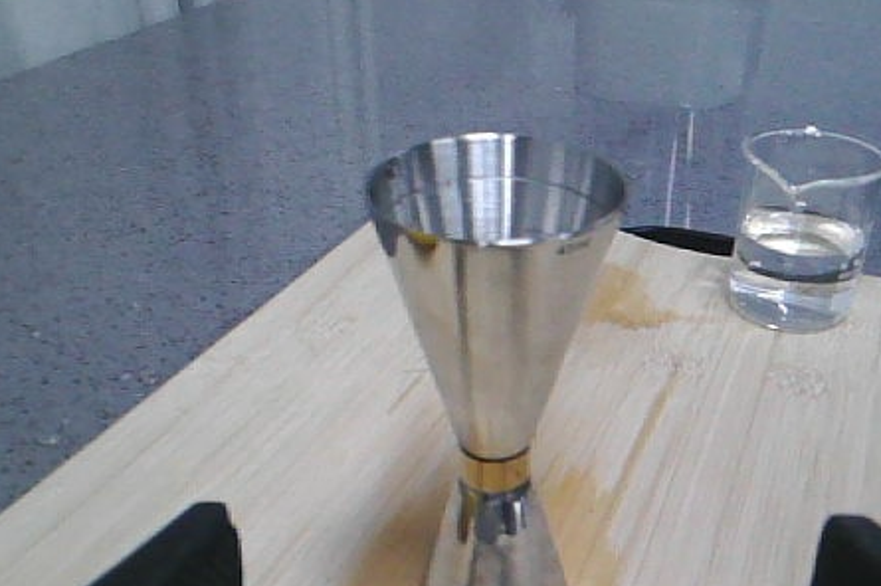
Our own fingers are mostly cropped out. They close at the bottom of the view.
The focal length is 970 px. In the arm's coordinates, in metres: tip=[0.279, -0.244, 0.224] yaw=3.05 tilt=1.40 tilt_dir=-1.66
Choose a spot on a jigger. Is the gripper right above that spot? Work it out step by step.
Jigger: at (495, 438)
Spot straight below the gripper: below the picture
Offset right in the picture ≈ -0.006 m
Offset up in the picture ≈ 0.065 m
Picture right, in the arm's axes = (cos(yaw), sin(yaw)) = (cos(3.05), sin(3.05)) = (-0.996, 0.091)
Picture up, in the arm's axes = (-sin(yaw), cos(yaw)) = (-0.091, -0.996)
Move = offset right · picture right + offset up · picture up = -0.006 · (-0.996, 0.091) + 0.065 · (-0.091, -0.996) = (0.000, -0.065) m
Goal = tip + move = (0.279, -0.244) + (0.000, -0.065) = (0.279, -0.309) m
Distance to move = √(0.000² + (-0.065)²) = 0.065 m
Lined up (within 0.02 m)? 0.065 ≥ 0.02, so no
